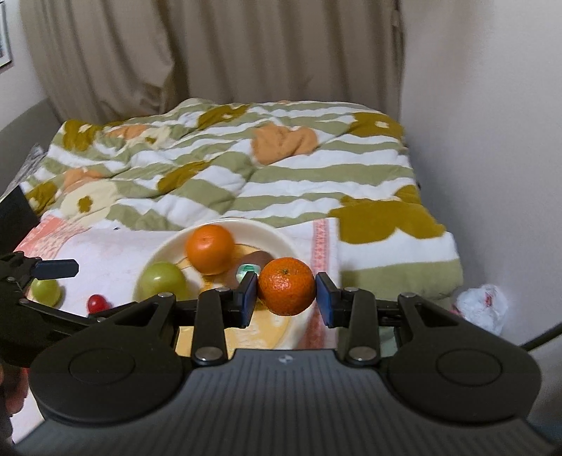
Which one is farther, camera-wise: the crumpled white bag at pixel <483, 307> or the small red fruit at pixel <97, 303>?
The crumpled white bag
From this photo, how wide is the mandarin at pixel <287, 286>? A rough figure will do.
0.03 metres
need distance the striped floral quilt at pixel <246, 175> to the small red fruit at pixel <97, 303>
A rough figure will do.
0.57 metres
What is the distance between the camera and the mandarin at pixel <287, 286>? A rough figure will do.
0.12 metres
